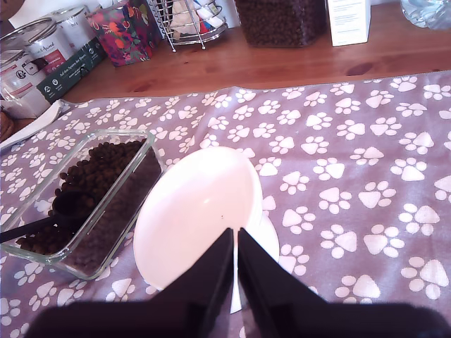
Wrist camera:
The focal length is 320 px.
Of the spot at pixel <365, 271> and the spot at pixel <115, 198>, the spot at pixel <365, 271> is lower.
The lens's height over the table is 262 mm.
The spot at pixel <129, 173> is 56 mm above the table.
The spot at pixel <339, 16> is 47 mm above the table.
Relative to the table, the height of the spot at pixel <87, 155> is 44 mm.
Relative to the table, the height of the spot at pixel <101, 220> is 48 mm.
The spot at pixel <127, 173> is 57 mm above the table.
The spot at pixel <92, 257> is 26 mm above the table.
